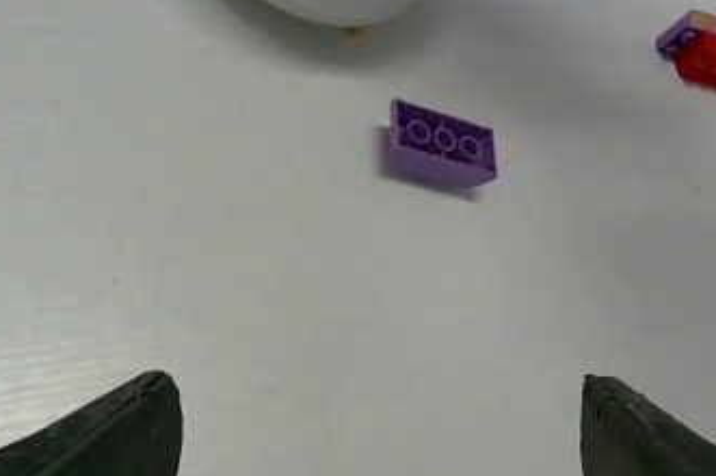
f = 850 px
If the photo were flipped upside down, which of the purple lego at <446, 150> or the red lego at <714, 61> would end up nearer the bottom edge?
The red lego.
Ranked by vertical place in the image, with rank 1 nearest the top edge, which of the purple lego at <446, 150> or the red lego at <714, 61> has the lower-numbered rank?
The red lego.
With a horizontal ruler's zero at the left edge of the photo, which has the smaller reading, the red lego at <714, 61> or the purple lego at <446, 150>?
The purple lego.
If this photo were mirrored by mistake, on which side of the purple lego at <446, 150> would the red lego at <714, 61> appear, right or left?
Left.
